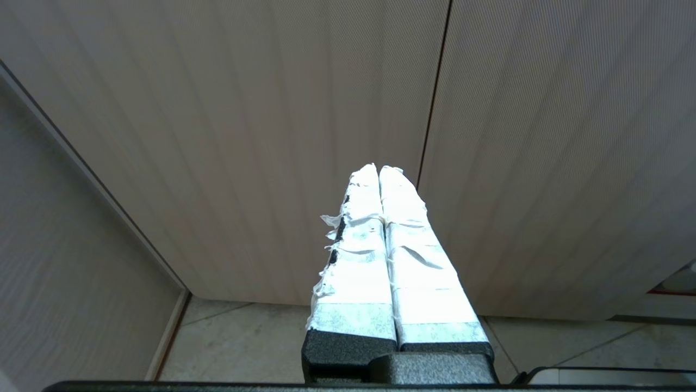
Input: The pale tiled floor at 245,337: more than 20 inches from the lens or not? Write 1 for yes and 0 for no.
Output: 1
Input: How far away from the viewer does point 650,63 sit? (Unit: inches) Round it. Leave out the unit.
Output: 12
Input: Report the depth value at point 573,362. (Unit: inches) Round it. Leave out the unit.
Output: 28
Input: Is point 230,265 more than 20 inches from where the picture was taken? Write 1 for yes and 0 for no.
Output: 1
